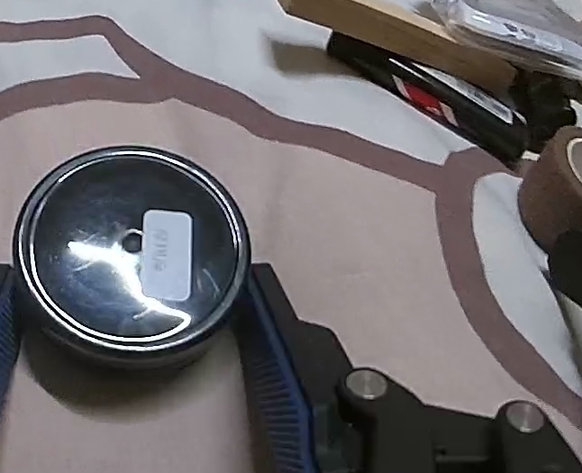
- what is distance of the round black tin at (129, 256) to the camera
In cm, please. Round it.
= 10
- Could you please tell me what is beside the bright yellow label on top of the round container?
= The label is actually white; beside it is a small dark dot.
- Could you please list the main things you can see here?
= A round black container, a dark marker or pen, a brown roll of tape, a wooden piece, clear plastic, patterned fabric and gripper fingers.
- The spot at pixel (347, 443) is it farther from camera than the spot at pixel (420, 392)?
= No.
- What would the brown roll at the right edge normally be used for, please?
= It looks like a roll of tape, which is normally used for sticking or sealing things together.
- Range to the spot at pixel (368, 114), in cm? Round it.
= 17
